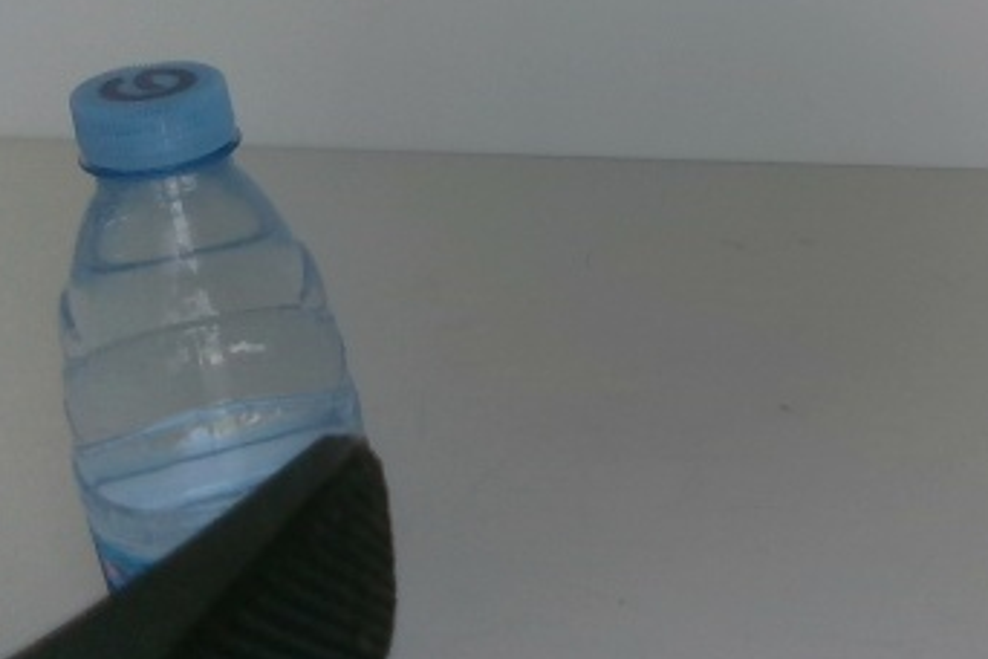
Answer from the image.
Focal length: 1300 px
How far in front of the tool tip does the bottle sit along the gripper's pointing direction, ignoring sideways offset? around 16.0 centimeters
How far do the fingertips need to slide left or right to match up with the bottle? left 11.8 centimeters
